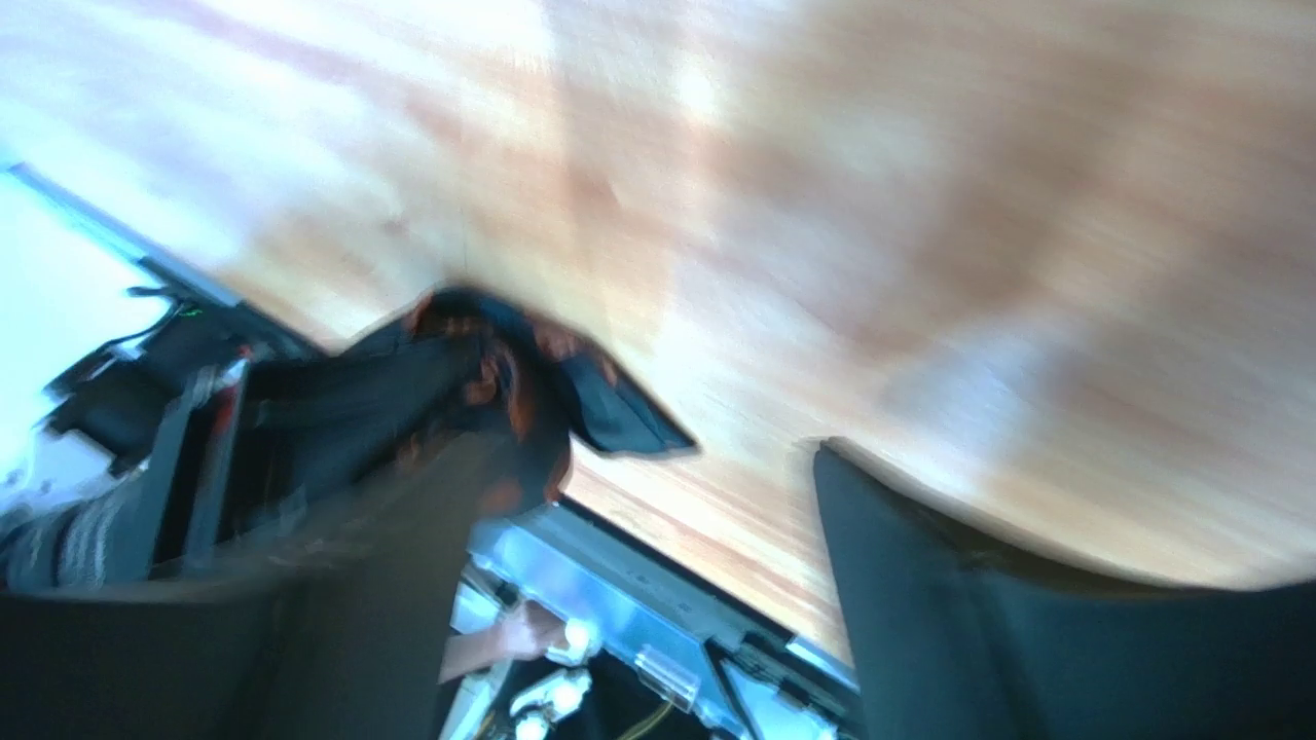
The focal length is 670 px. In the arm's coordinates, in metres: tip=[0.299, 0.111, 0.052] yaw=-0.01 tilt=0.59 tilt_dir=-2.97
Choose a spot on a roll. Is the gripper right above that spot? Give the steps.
Roll: at (517, 385)
Spot straight below the gripper: (728, 334)
Offset right in the image ≈ -0.063 m
Offset up in the image ≈ -0.052 m
Image right, in the arm's axes = (cos(yaw), sin(yaw)) = (cos(-0.01), sin(-0.01)) = (1.000, -0.010)
Image up, in the arm's axes = (-sin(yaw), cos(yaw)) = (0.010, 1.000)
Move = offset right × image right + offset up × image up = -0.063 × (1.000, -0.010) + (-0.052) × (0.010, 1.000) = (-0.064, -0.051) m
Target = tip + move = (0.299, 0.111) + (-0.064, -0.051) = (0.235, 0.060) m
Distance to move = √((-0.064)² + (-0.051)²) = 0.082 m
Lined up (within 0.02 m)? 0.082 ≥ 0.02, so no
